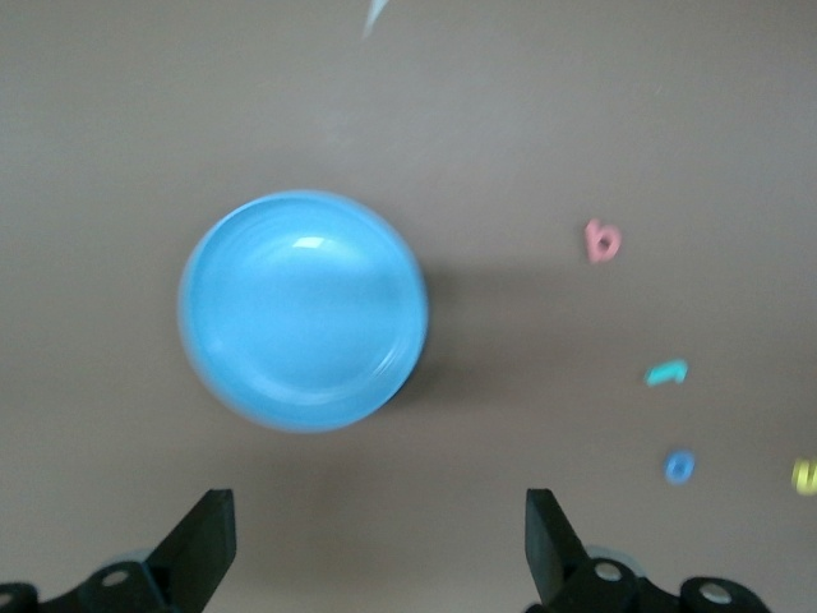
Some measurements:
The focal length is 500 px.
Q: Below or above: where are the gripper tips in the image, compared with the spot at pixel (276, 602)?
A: Above.
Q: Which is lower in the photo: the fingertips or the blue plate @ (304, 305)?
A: The fingertips.
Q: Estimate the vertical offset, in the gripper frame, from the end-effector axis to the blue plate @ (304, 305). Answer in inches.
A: Up: 1.8 in.
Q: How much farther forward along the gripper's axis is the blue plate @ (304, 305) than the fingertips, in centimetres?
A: 26.0 cm.
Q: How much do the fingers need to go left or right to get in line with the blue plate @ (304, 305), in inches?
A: Left: 3.2 in.
